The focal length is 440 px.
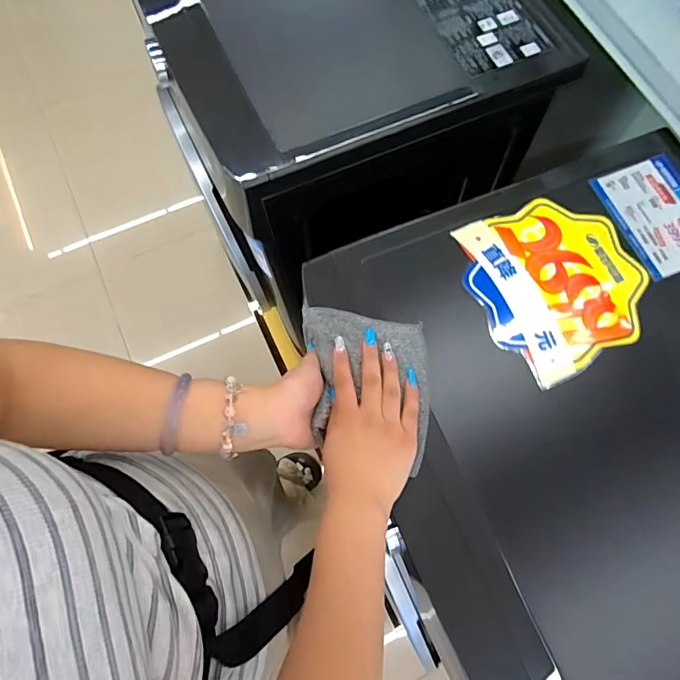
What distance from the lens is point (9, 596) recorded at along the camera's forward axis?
0.579 feet

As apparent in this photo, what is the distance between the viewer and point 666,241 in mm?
497

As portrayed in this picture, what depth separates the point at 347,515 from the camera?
0.36 metres

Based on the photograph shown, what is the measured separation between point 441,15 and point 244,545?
28.31 inches

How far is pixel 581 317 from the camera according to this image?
47.1 centimetres

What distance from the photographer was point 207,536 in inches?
14.69

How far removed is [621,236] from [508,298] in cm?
15.9

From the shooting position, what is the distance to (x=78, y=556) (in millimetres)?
208

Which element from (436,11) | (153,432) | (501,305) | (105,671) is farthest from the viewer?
(436,11)

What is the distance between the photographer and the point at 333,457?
40.3 cm

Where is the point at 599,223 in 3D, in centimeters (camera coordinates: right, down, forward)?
(30.6, -13.5, 50.9)

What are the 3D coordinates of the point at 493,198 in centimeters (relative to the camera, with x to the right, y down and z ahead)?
(18.3, -16.6, 52.4)

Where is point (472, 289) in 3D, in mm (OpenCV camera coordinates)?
(149, -55, 488)

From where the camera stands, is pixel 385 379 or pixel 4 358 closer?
pixel 4 358

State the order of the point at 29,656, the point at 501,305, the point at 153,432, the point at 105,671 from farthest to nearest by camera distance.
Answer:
the point at 501,305 > the point at 153,432 > the point at 105,671 > the point at 29,656

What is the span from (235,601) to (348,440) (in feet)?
0.53

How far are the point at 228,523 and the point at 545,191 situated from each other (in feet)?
1.67

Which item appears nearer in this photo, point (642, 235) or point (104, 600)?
point (104, 600)

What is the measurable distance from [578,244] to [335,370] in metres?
0.32

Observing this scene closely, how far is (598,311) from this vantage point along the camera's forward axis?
18.58 inches

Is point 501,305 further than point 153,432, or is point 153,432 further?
point 501,305

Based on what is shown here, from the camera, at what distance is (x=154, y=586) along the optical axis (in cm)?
28.6

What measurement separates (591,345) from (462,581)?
11.02 inches
